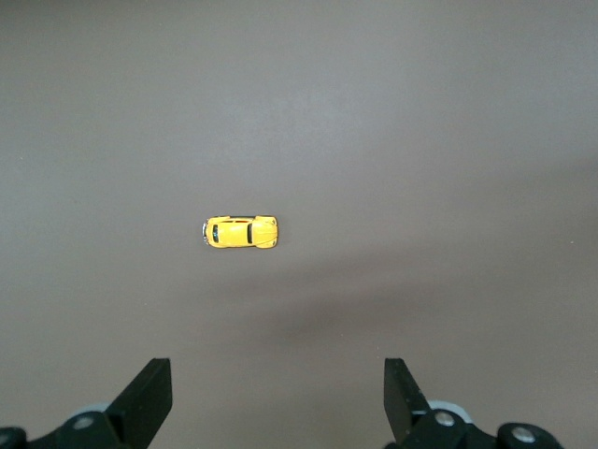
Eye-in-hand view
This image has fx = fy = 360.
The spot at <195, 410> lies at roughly 0.59 meters from the camera.
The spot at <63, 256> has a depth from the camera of 0.55 meters.
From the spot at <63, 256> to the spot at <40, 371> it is 0.20 meters.
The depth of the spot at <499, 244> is 0.55 meters.
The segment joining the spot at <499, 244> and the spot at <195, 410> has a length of 0.55 meters.
